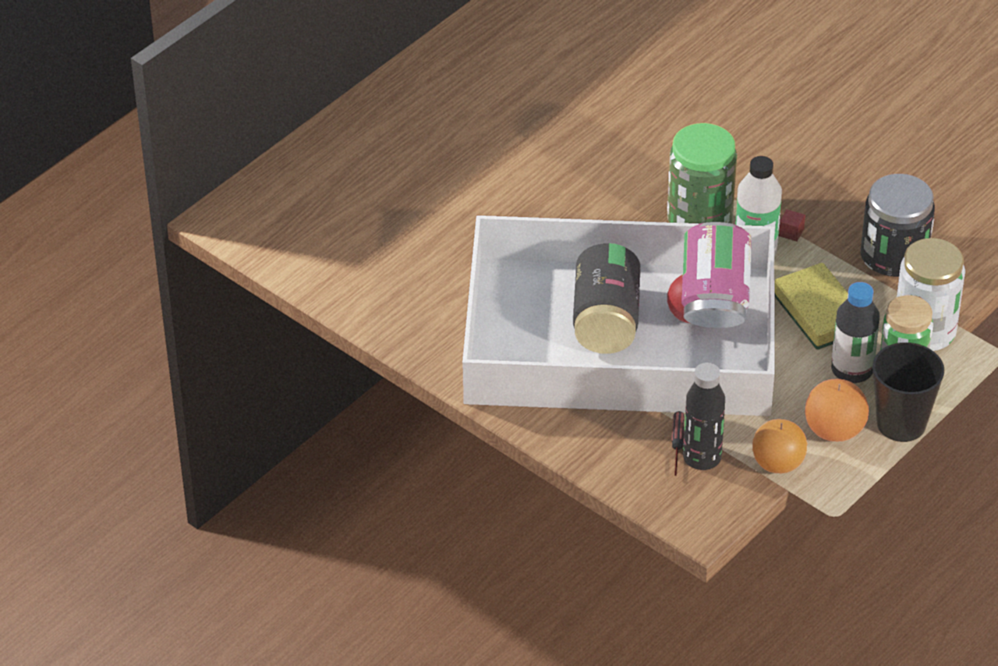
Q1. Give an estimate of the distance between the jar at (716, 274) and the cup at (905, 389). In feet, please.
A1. 0.9ft

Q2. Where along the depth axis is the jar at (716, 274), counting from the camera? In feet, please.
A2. 12.3ft

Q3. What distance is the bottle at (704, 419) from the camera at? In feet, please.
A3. 12.0ft

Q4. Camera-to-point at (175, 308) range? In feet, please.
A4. 13.6ft

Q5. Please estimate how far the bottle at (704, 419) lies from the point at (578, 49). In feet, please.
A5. 2.6ft

